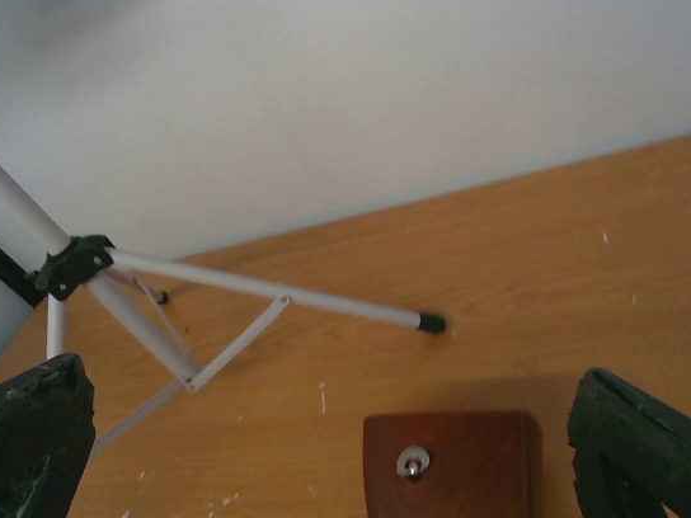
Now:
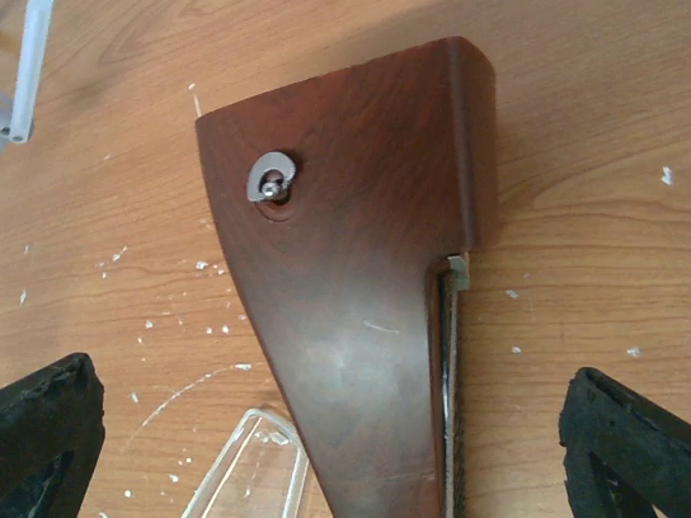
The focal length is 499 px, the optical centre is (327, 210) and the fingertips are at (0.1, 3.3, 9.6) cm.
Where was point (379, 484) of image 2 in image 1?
out of view
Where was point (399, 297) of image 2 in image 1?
out of view
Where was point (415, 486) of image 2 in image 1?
out of view
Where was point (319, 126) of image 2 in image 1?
[445, 439]
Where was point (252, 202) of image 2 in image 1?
[398, 474]
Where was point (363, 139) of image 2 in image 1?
[470, 453]
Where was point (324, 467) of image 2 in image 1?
out of view
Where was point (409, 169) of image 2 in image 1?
[495, 479]
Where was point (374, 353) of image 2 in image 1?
out of view
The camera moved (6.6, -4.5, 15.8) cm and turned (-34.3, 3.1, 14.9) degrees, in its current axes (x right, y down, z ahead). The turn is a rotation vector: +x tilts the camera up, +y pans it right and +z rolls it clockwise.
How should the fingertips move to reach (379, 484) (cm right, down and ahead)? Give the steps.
Match in image 1: out of view, so can't triangulate
Depth: about 16.8 cm
Right of the camera = (x - centre x) * depth / focal length = (379 - 327) * 16.8 / 499 = 1.8 cm
Down from the camera = (y - centre y) * depth / focal length = (484 - 210) * 16.8 / 499 = 9.2 cm
Offset = (right, down, depth) - fingertips = (1.8, 9.2, 16.8) - (0.1, 3.3, 9.6) = (1.7, 5.9, 7.2) cm
Between the fingers? no
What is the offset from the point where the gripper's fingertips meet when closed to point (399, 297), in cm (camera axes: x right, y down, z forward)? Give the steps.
Match in image 1: out of view, so can't triangulate
Depth: about 15.7 cm
Right of the camera = (x - centre x) * depth / focal length = (399 - 327) * 15.7 / 499 = 2.3 cm
Down from the camera = (y - centre y) * depth / focal length = (297 - 210) * 15.7 / 499 = 2.7 cm
Offset = (right, down, depth) - fingertips = (2.3, 2.7, 15.7) - (0.1, 3.3, 9.6) = (2.2, -0.6, 6.1) cm
Between the fingers? no
